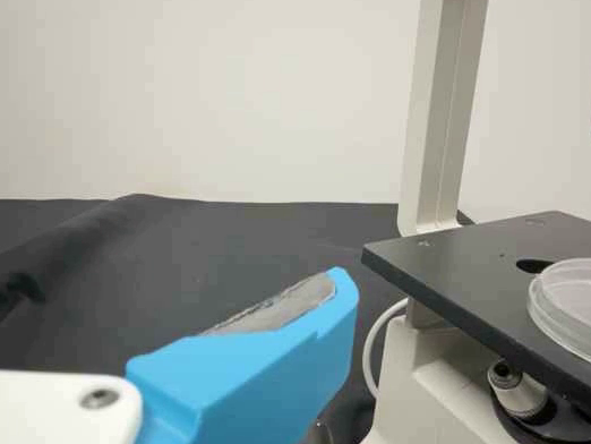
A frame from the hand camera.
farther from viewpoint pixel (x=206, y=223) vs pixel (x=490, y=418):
pixel (x=206, y=223)
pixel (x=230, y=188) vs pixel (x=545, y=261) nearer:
pixel (x=545, y=261)
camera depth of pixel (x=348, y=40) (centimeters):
89.1
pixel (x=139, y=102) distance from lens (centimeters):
94.7
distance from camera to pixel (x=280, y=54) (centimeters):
90.5
